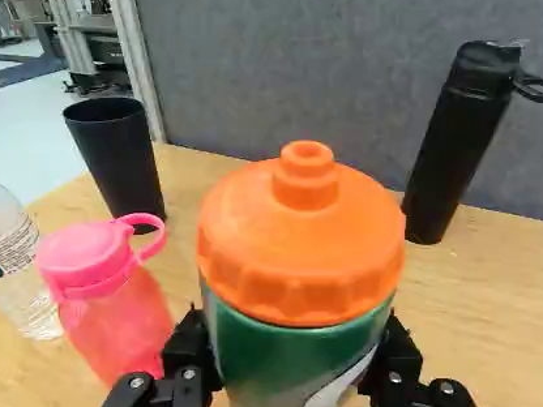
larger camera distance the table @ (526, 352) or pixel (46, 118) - Pixel (46, 118).
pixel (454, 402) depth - 10 centimeters.
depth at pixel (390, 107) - 53 centimeters.
